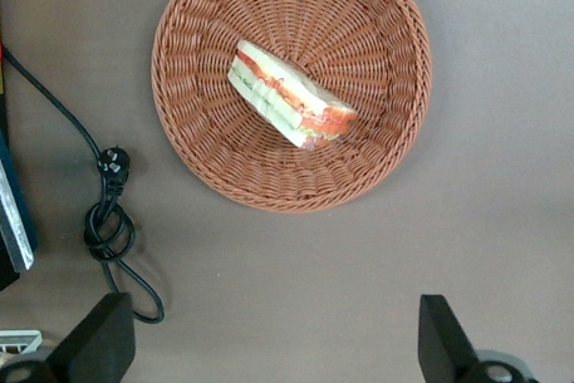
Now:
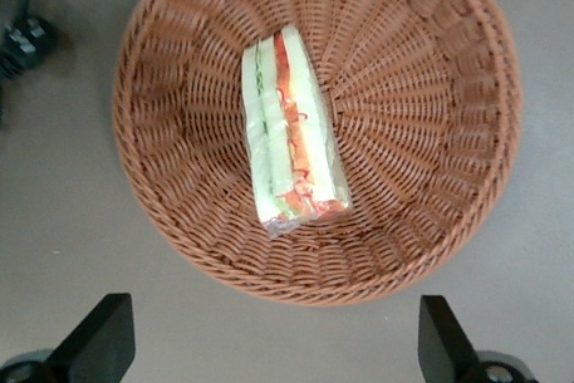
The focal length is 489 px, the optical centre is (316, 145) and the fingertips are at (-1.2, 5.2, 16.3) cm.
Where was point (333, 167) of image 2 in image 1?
[319, 94]
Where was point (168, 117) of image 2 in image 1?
[217, 145]
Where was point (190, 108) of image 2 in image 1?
[225, 131]
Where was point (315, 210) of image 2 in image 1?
[321, 119]
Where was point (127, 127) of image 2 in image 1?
[199, 165]
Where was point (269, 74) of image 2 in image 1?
[248, 75]
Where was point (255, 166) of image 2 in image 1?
[276, 124]
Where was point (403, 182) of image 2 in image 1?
[372, 100]
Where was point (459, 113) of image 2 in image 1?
[387, 39]
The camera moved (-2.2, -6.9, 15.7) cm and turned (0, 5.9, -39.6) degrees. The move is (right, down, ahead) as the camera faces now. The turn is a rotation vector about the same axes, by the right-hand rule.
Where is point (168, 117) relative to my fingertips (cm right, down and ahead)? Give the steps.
In image 1: (217, 145)
Lens distortion: small
Corrected for the turn = (217, 145) rotated by (0, -5.9, 39.6) degrees = (191, 63)
Parallax in y = 63 − 117 = -54 px
Pixels from centre = 63 − 145 = -82 px
Depth = (focal length × move down − pixels from centre × move ahead) / parallax = (489 × (-6.9) − (-82) × 15.7) / (-54) = (-3374.1 − (-1287.4)) / (-54) = -2086.7 / (-54) = 38.6 cm
Right of the camera = (x − centre x) × depth / focal length = (168 − 316) × 38.6 / 489 = -11.7 cm
Down from the camera = (y − centre y) × depth / focal length = (117 − 145) × 38.6 / 489 = -2.2 cm
From the fingertips = (right, down, depth) − fingertips = (-11.7, -2.2, 38.6) − (-1.2, 5.2, 16.3) = (-10.5, -7.4, 22.3) cm
Is that point where the fingertips would close? no
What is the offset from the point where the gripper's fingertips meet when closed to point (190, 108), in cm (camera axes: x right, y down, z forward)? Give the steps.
In image 1: (225, 131)
Lens distortion: small
Corrected for the turn = (225, 131) rotated by (0, -5.9, 39.6) degrees = (206, 58)
Parallax in y = 58 − 108 = -50 px
Pixels from centre = 58 − 145 = -87 px
Depth = (focal length × move down − pixels from centre × move ahead) / parallax = (489 × (-6.9) − (-87) × 15.7) / (-50) = (-3374.1 − (-1365.9)) / (-50) = -2008.2 / (-50) = 40.2 cm
Right of the camera = (x − centre x) × depth / focal length = (190 − 316) × 40.2 / 489 = -10.4 cm
Down from the camera = (y − centre y) × depth / focal length = (108 − 145) × 40.2 / 489 = -3.0 cm
From the fingertips = (right, down, depth) − fingertips = (-10.4, -3.0, 40.2) − (-1.2, 5.2, 16.3) = (-9.2, -8.2, 23.9) cm
Is that point where the fingertips would close? no
